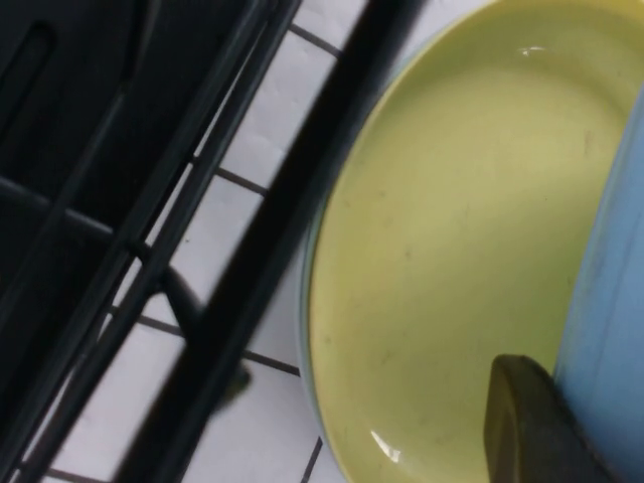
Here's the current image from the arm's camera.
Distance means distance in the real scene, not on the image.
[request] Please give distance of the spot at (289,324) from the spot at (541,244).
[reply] 9.1 cm
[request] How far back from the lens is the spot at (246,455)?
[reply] 20.1 cm
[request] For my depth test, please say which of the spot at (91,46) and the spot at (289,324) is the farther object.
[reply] the spot at (289,324)
